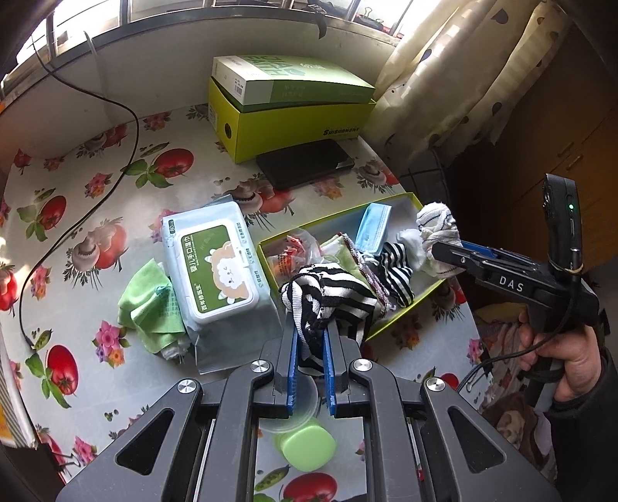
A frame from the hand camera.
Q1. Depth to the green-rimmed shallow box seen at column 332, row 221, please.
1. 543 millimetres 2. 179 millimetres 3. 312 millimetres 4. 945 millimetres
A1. 3

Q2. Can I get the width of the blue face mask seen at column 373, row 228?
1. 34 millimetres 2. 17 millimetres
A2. 1

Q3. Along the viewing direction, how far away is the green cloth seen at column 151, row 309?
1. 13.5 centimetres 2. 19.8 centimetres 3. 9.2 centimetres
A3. 2

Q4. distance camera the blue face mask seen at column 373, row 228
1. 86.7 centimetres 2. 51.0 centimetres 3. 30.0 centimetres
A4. 3

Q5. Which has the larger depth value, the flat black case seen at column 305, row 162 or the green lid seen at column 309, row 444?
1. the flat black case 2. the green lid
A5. 1

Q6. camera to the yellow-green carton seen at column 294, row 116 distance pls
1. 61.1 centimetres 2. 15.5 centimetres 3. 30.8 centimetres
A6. 3

